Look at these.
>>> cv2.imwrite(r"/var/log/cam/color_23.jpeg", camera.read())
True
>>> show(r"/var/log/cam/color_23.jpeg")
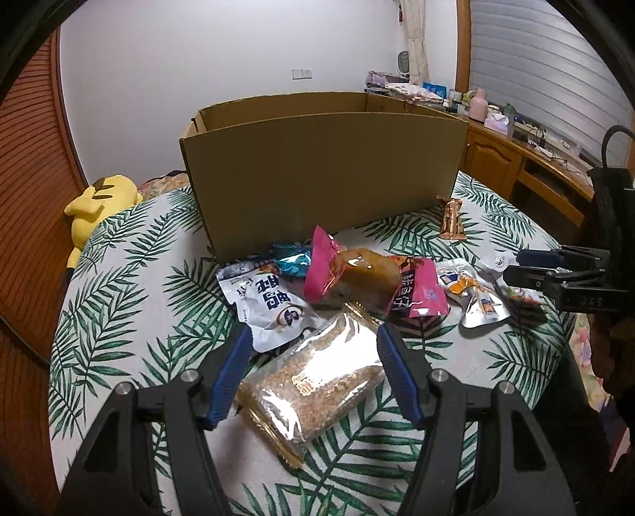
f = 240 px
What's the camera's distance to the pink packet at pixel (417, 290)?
16.9 cm

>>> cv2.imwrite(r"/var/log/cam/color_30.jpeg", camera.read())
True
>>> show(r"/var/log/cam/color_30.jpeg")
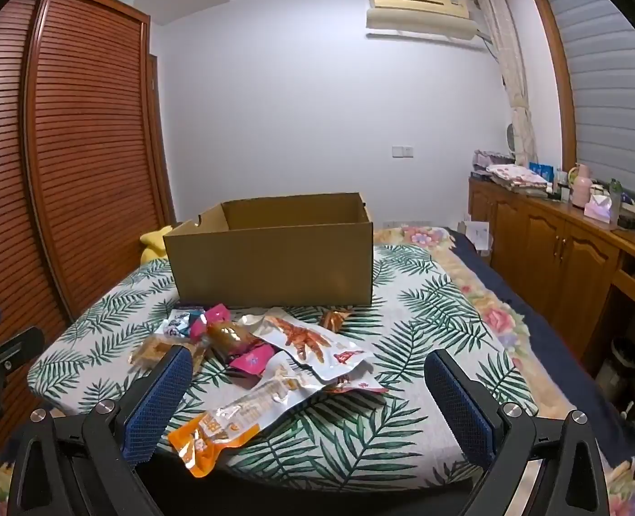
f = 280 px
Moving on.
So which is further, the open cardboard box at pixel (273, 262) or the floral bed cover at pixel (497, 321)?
The floral bed cover

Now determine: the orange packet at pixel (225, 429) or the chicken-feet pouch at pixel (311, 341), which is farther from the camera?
The chicken-feet pouch

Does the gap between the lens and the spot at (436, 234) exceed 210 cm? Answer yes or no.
No

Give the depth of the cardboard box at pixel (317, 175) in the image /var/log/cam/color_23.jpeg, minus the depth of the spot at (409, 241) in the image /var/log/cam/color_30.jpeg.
-117.9 cm

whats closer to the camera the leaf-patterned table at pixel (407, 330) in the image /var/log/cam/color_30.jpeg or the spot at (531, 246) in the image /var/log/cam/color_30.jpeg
The leaf-patterned table at pixel (407, 330) in the image /var/log/cam/color_30.jpeg

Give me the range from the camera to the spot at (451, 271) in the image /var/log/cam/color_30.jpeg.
105.5 cm

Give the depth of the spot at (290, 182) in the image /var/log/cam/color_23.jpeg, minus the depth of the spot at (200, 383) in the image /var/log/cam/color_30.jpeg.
-7.2 cm

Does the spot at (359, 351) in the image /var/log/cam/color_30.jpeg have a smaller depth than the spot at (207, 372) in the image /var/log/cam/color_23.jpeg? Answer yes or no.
No

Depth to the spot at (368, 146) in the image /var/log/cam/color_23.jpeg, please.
19.6 cm

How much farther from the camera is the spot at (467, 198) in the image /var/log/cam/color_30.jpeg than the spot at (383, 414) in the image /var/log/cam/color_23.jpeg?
199.0 cm

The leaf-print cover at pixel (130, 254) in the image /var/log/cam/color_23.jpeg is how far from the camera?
23.8 cm

